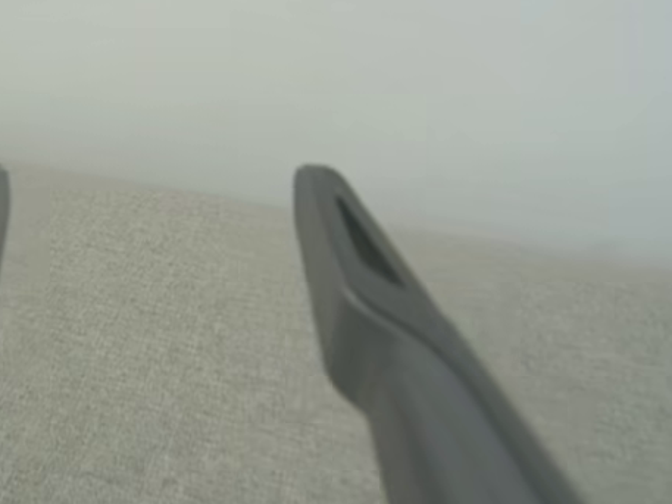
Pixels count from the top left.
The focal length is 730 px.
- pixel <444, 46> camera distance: 52.0 centimetres
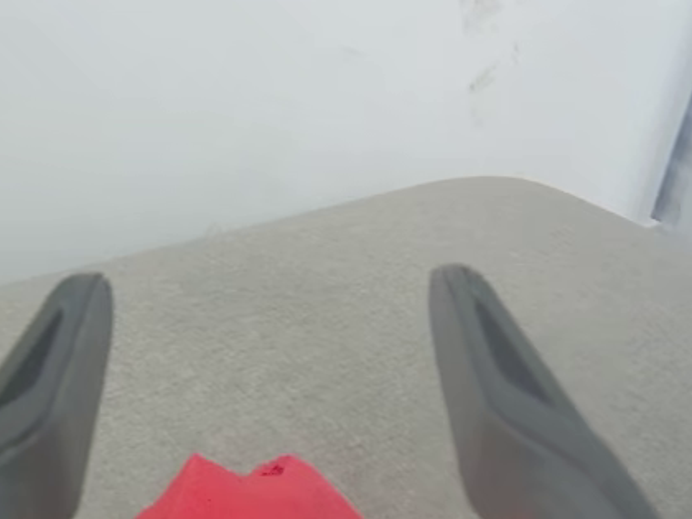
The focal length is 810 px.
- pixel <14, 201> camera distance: 60.0 centimetres
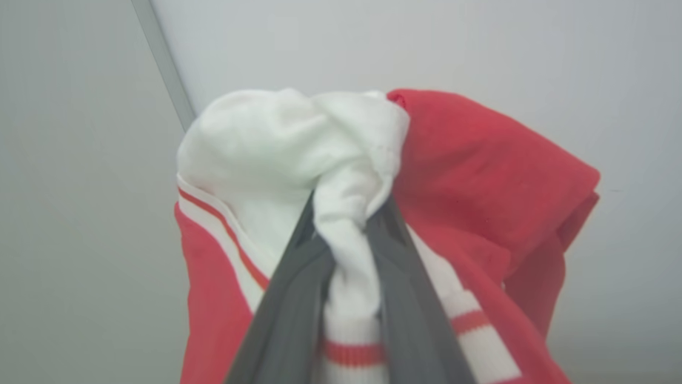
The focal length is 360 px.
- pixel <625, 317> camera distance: 48.0 centimetres
